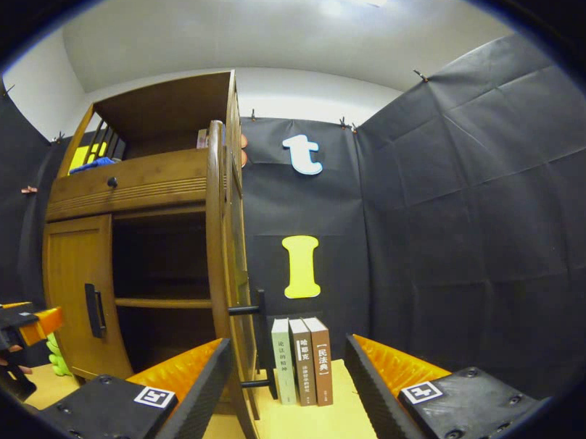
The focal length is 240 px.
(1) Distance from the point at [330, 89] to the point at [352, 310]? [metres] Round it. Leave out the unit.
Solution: 1.89
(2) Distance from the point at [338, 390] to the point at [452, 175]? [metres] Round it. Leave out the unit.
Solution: 0.88
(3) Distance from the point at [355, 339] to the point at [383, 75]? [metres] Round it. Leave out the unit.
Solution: 2.48
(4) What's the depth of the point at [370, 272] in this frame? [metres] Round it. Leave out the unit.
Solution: 1.04
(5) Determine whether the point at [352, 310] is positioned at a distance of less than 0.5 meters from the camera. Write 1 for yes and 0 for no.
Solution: 0
